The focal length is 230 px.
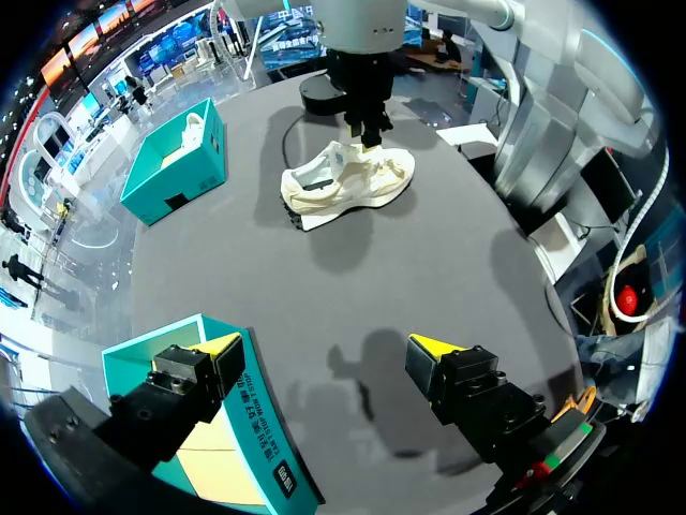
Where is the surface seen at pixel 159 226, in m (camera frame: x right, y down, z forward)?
(-0.513, -0.087, 0.509)

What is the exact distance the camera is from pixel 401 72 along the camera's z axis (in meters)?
2.39

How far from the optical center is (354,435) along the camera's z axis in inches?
11.11

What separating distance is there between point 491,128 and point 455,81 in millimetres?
2615

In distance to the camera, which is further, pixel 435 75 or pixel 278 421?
pixel 435 75

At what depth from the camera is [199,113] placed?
1.907ft

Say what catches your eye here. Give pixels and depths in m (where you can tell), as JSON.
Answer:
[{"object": "shoebox", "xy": [269, 462]}, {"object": "shoe", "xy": [193, 133], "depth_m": 0.506}]

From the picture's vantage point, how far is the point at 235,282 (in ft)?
1.36

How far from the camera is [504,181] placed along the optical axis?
64.0 centimetres

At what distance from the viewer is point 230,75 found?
2.67 m

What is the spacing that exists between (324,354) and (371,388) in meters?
0.10

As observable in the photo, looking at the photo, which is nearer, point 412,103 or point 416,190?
point 416,190

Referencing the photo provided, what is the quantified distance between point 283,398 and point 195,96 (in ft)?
15.48

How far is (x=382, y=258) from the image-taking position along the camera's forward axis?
1.327 feet

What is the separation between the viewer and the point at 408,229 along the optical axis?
1.387ft

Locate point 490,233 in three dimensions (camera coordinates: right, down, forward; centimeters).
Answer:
(32.8, -5.0, 40.0)

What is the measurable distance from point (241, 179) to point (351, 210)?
0.31 metres

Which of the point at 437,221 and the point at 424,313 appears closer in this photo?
the point at 424,313
